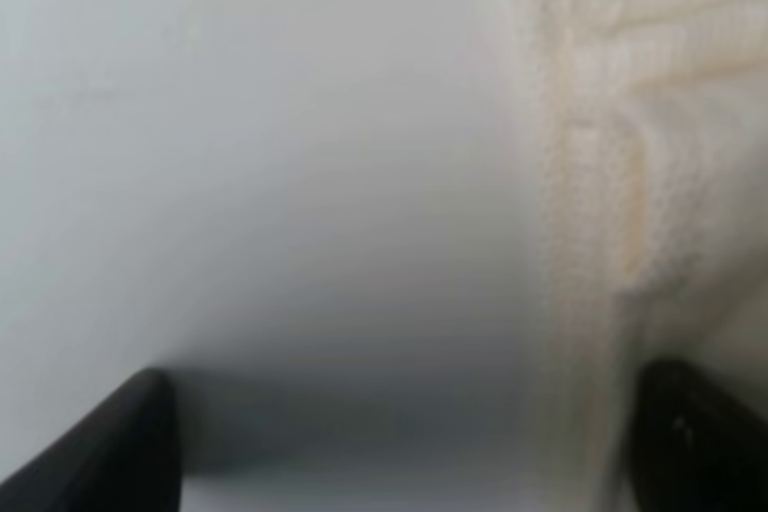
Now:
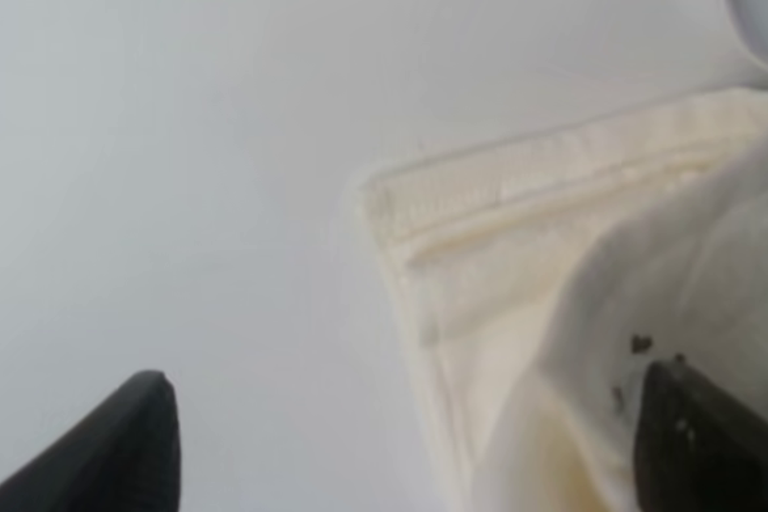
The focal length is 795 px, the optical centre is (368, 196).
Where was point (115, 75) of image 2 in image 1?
out of view
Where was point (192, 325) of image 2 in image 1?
[52, 233]
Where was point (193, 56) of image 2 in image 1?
out of view
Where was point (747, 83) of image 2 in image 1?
out of view
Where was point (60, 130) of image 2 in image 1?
out of view
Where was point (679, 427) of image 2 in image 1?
on the gripper
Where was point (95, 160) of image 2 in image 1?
out of view
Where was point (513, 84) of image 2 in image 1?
out of view
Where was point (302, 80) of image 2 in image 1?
out of view
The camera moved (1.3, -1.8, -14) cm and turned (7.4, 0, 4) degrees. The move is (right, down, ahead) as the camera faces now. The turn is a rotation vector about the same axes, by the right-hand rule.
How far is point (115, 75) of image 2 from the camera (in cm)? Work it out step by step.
In image 1: out of view, so can't triangulate
Depth ≈ 22.9 cm
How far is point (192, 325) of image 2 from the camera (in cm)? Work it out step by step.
In image 1: (52, 233)
Lens distortion: small
With the camera's turn undone = (52, 233) rotated by (-7.4, 0, -4) degrees = (54, 360)
Disparity in x = 54 - 192 = -138 px
Pixels from centre = 54 - 368 = -314 px
Depth = (focal length * move right - pixels from centre * move ahead) / disparity = (795 * 1.3 - (-314) * (-14)) / (-138) = (1033.5 - 4396) / (-138) = -3362.5 / (-138) = 24.4 cm
